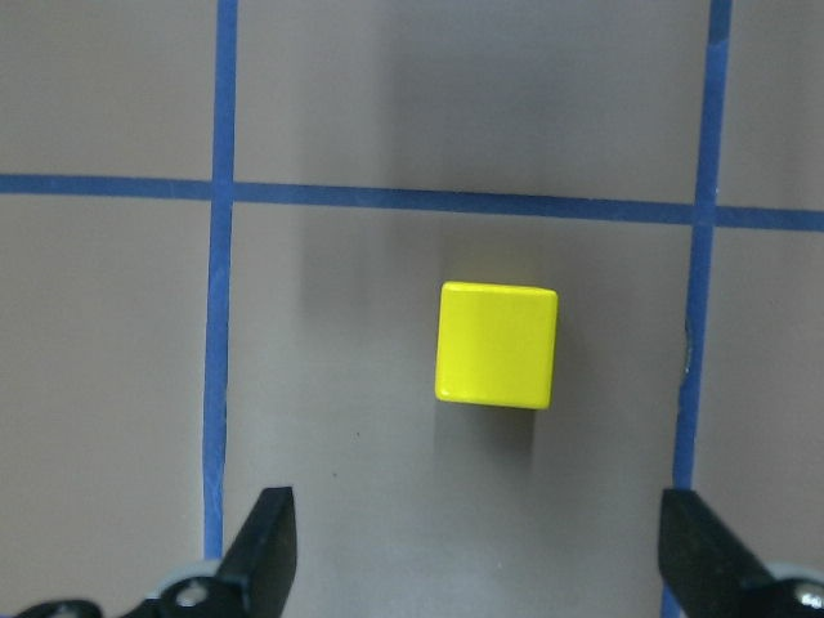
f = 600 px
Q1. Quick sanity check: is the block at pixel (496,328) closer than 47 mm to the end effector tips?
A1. No.

